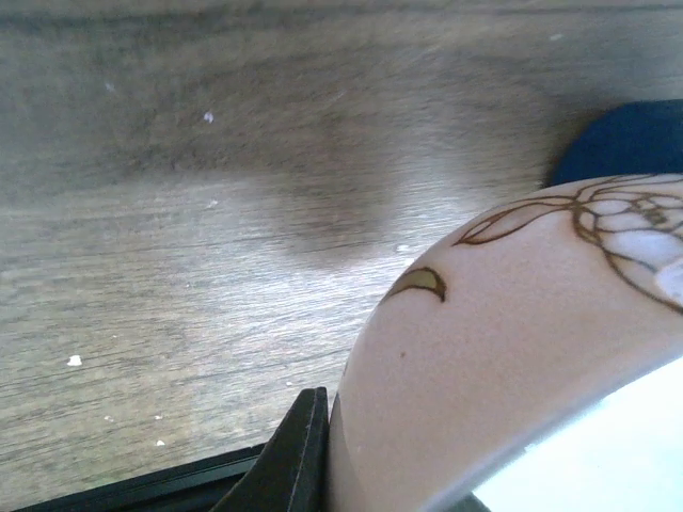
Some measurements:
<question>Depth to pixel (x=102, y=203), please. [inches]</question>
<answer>about 5.6 inches</answer>
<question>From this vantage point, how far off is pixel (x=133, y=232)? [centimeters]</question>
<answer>about 14.9 centimeters</answer>
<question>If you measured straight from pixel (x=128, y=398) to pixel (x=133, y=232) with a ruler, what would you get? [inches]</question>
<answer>about 2.9 inches</answer>
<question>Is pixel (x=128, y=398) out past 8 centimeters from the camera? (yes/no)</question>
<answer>yes</answer>
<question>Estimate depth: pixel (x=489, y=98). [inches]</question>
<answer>about 6.5 inches</answer>
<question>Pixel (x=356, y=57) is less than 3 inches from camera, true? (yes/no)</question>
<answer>no</answer>
